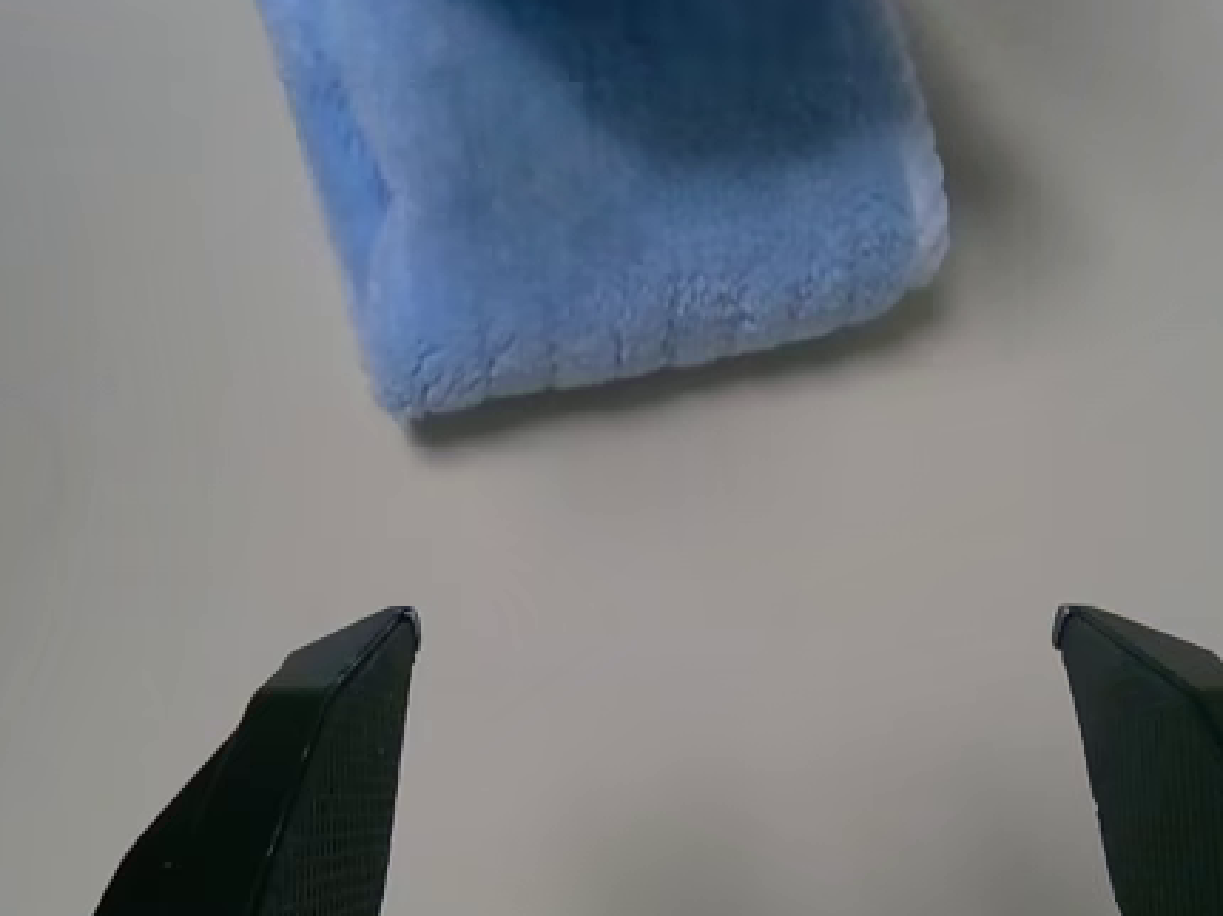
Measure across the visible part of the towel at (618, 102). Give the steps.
Physical size ≈ 13.0 cm
Opposite edges: (308, 163), (902, 47)
Size in pixels = √((902 − 308)² + (163 − 47)²) = 605 px
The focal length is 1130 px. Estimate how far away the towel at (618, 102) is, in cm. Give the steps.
Distance = focal length × physical size ÷ size in pixels = 1130 × 13.0 ÷ 605 = 24.3 cm
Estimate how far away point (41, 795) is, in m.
0.226
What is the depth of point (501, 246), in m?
0.222
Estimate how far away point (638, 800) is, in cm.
23.0
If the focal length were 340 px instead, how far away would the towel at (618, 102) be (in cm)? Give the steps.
Distance = focal length × physical size ÷ size in pixels = 340 × 13.0 ÷ 605 = 7.3 cm
